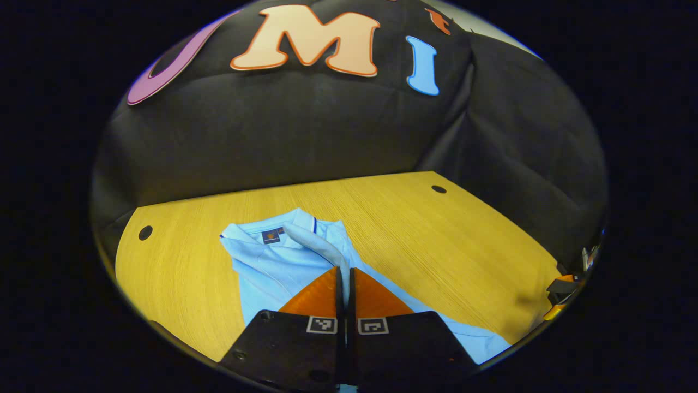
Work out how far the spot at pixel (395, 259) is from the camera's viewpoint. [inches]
9.4 inches

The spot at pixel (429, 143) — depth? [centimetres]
52.7 centimetres

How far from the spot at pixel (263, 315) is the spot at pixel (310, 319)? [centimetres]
2.5 centimetres

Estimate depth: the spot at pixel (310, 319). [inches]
2.6 inches

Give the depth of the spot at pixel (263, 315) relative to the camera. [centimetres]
6.4 centimetres

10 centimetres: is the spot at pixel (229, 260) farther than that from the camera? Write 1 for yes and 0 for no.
1

